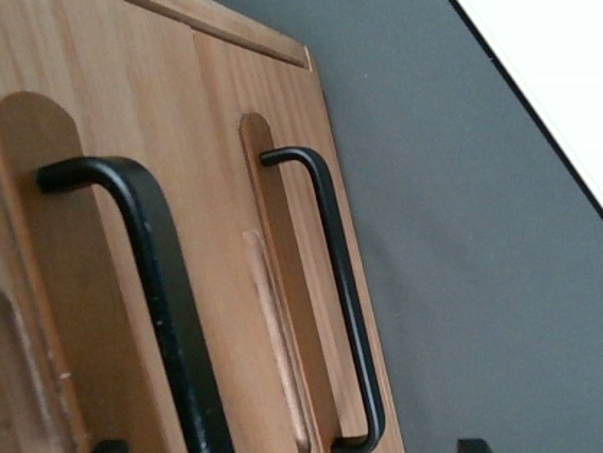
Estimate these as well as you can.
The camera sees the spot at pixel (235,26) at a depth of thirty centimetres.
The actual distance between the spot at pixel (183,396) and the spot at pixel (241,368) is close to nine centimetres.
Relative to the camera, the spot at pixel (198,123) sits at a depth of twenty-five centimetres.
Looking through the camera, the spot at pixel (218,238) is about twenty-four centimetres away.
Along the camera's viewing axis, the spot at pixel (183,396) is fourteen centimetres out.
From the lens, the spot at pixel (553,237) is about thirty-six centimetres away.
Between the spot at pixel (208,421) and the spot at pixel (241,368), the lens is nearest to the spot at pixel (208,421).
